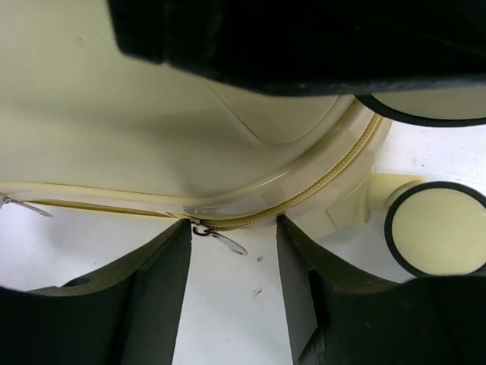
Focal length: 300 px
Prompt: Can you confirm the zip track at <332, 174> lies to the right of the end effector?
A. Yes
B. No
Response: A

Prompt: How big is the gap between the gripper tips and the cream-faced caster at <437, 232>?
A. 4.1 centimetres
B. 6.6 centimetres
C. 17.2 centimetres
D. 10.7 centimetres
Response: D

